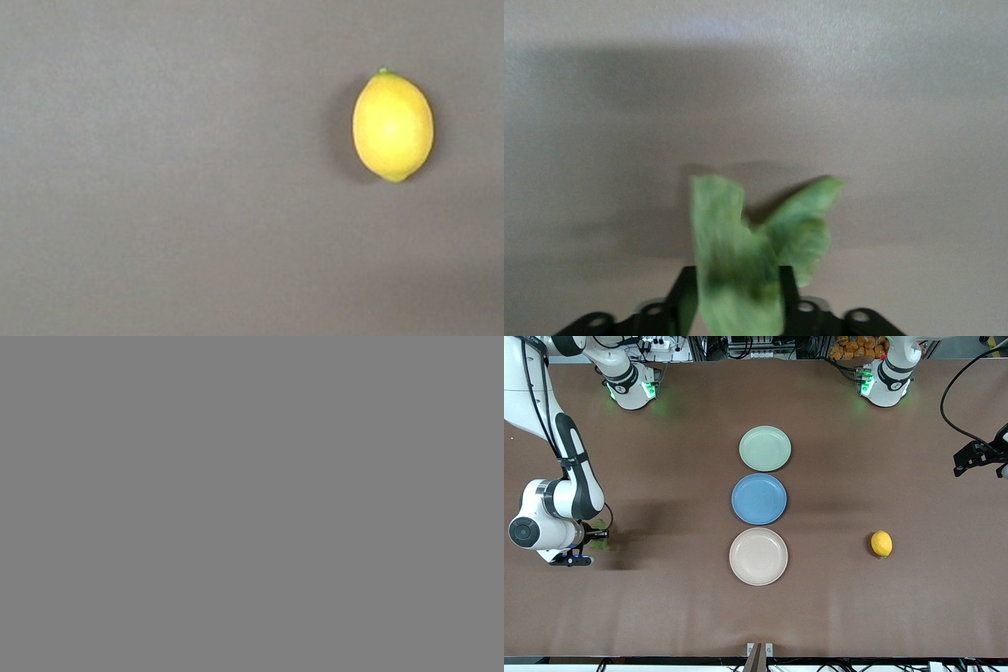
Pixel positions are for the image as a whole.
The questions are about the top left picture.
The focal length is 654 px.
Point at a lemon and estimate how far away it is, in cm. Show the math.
Location: (393, 125)
Opposite edges: (371, 169), (414, 84)
Size in pixels = √((414 - 371)² + (169 - 84)²) = 95 px
Real size ≈ 7.8 cm
Distance from the camera = focal length × real size / size in pixels = 654 × 7.8 / 95 = 53.7 cm
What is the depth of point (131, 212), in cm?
57.0
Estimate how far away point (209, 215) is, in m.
0.569
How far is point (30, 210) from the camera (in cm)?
57.2
